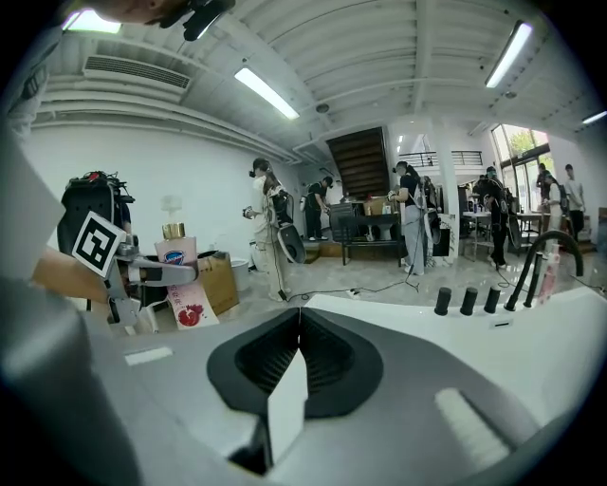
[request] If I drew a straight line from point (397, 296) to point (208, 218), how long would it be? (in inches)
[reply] My estimate is 105.5 inches.
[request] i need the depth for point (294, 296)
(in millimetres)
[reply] Roughly 1598 millimetres.
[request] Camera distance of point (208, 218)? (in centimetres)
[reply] Somewhere near 197.5 centimetres.
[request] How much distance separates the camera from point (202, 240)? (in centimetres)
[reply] Close to 189.1 centimetres.
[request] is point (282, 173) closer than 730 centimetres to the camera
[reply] Yes.
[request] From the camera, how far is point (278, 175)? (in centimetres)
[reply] 341.2 centimetres, roughly.
